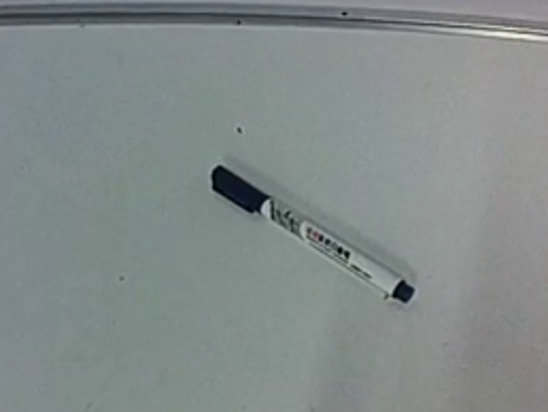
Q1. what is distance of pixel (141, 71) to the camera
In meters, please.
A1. roughly 0.520 meters

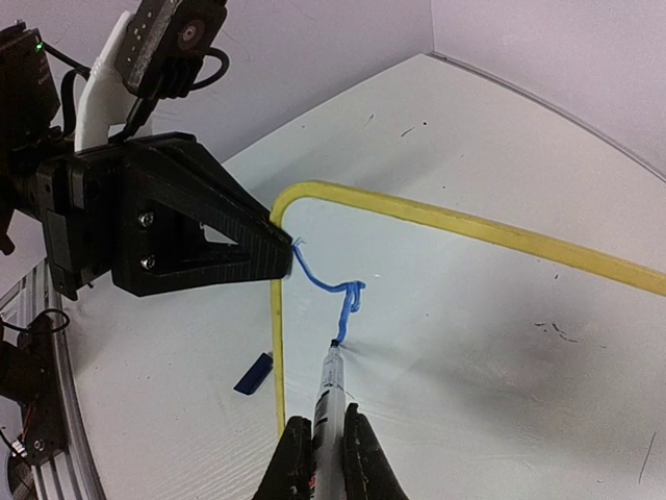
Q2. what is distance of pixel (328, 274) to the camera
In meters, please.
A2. roughly 0.143 meters

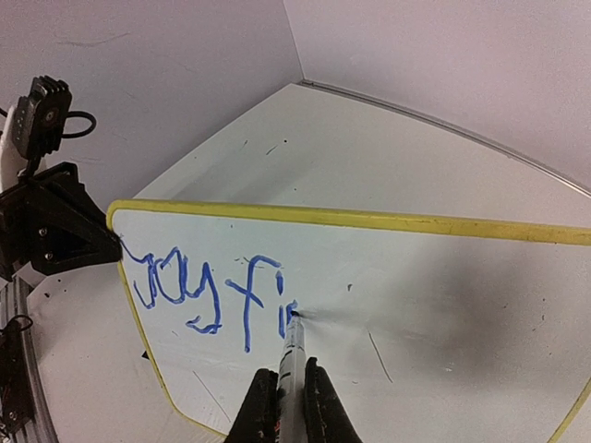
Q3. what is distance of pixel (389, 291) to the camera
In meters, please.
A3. roughly 0.128 meters

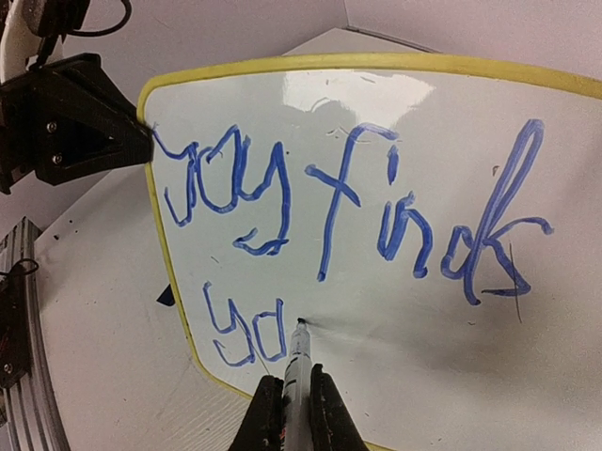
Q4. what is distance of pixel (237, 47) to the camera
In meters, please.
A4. roughly 0.512 meters

